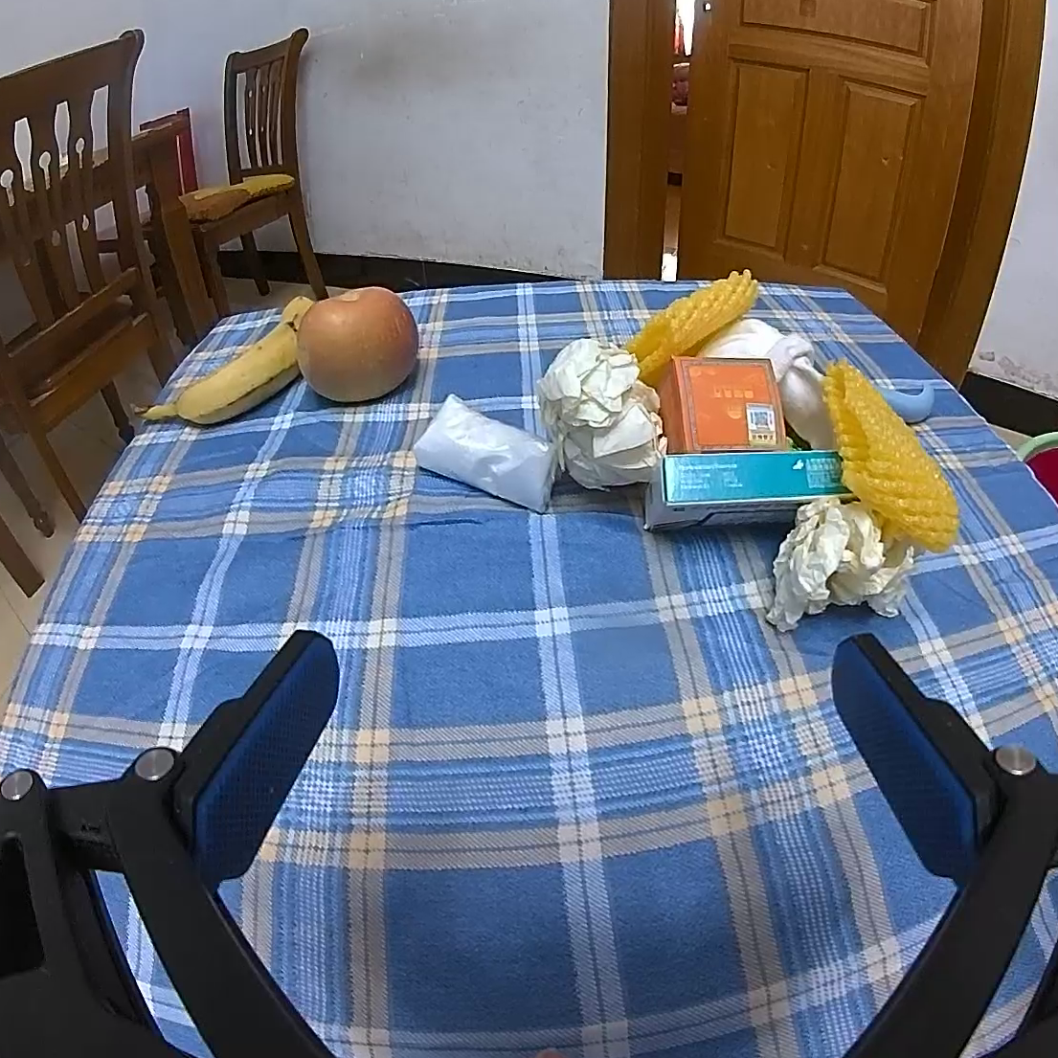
**If we keep only the pixel columns to the right of the silvery plastic packet at [498, 458]'s center, is the banana's center kept? Return JSON.**
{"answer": "no"}

**Would sliding the banana leftward in the image start closing the horizontal gap to the silvery plastic packet at [498, 458]? Return JSON.**
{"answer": "no"}

